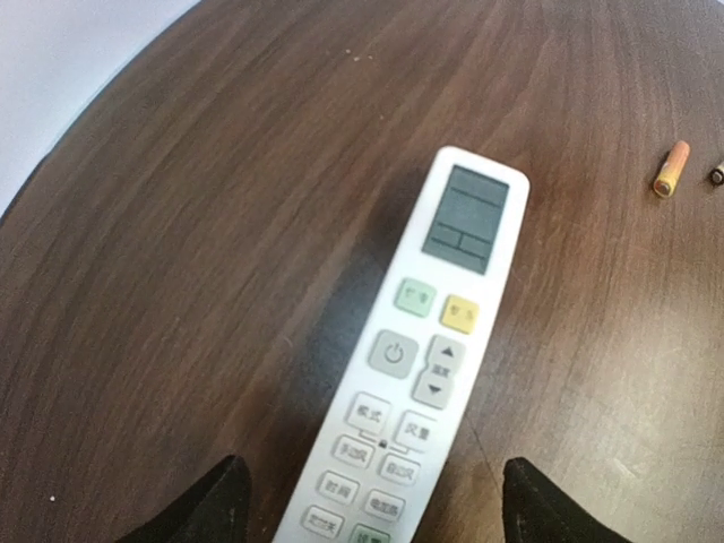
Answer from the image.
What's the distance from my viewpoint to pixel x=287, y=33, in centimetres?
18.6 cm
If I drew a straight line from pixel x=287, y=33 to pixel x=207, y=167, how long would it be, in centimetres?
10.3 cm
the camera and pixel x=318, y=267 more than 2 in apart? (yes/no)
yes
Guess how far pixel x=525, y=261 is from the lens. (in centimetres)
13.6 cm
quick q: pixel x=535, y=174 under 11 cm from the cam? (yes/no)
no
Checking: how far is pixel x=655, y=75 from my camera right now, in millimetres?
182 mm
